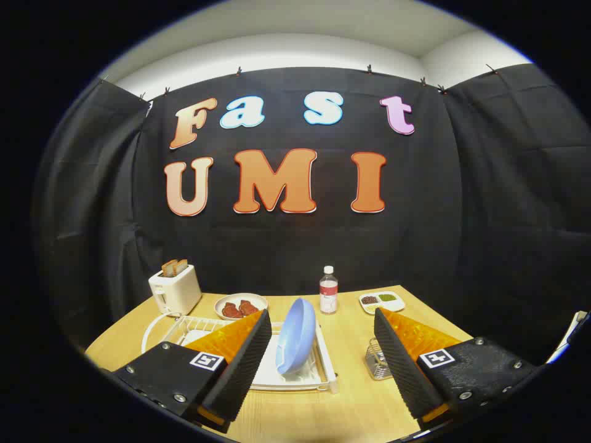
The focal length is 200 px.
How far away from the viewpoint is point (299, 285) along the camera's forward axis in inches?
33.67

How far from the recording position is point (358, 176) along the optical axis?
80.6cm

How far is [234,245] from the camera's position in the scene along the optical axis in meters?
0.852

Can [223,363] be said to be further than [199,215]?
No

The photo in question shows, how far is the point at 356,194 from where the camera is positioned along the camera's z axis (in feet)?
2.667

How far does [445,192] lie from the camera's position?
2.377 ft

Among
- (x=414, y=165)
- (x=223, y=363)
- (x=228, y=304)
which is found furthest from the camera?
(x=414, y=165)

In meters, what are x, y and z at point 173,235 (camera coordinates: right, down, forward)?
(-0.606, 0.069, 0.863)

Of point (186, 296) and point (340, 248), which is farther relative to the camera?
point (340, 248)

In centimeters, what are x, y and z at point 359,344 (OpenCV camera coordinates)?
(15.4, 36.3, 40.8)

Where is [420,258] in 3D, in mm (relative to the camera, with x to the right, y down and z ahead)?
(581, 194, 797)

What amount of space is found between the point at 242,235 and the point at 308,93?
82.5 centimetres

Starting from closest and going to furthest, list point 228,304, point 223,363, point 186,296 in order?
1. point 223,363
2. point 186,296
3. point 228,304

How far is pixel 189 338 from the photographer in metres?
0.425

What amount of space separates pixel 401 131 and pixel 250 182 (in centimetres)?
74.3

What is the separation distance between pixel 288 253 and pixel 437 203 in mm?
729

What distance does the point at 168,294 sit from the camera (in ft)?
1.675

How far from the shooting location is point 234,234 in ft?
2.781

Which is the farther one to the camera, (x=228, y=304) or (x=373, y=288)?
(x=373, y=288)

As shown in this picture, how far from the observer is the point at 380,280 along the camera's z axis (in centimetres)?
84.1

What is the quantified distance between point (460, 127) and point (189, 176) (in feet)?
4.254

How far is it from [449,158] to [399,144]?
25.4 centimetres

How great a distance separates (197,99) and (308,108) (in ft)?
2.054
